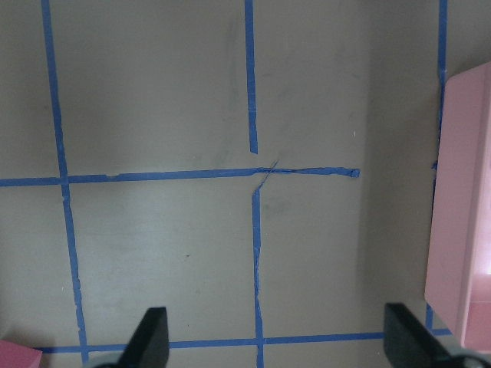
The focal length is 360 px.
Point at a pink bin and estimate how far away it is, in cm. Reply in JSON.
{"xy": [457, 293], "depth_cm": 40.0}
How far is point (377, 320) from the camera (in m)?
0.493
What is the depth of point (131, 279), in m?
0.477
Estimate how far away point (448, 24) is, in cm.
43.2
